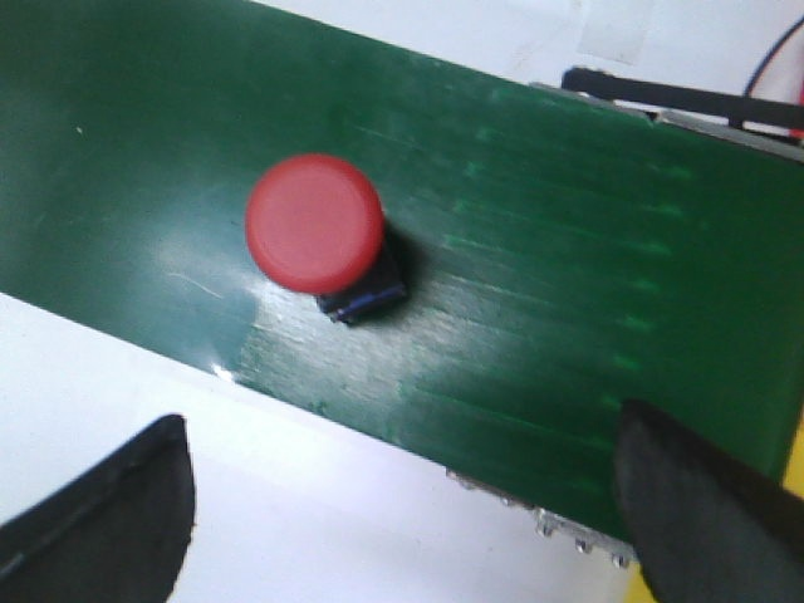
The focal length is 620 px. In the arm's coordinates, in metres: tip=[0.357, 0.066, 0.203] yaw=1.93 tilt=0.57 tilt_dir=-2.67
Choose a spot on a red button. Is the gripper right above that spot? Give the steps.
Red button: at (314, 212)
Spot straight below the gripper: (434, 438)
Gap right in the picture ≈ -0.026 m
Gap up in the picture ≈ 0.059 m
Picture right, in the arm's axes = (cos(yaw), sin(yaw)) = (cos(1.93), sin(1.93)) = (-0.352, 0.936)
Picture up, in the arm's axes = (-sin(yaw), cos(yaw)) = (-0.936, -0.352)
Move = gap right * picture right + gap up * picture up = -0.026 * (-0.352, 0.936) + 0.059 * (-0.936, -0.352) = (-0.046, -0.045) m
New position = tip + move = (0.357, 0.066) + (-0.046, -0.045) = (0.311, 0.021) m
Length of the move = sqrt((-0.046)^2 + (-0.045)^2) = 0.064 m
Lined up (within 0.02 m)? 0.064 >= 0.02, so no
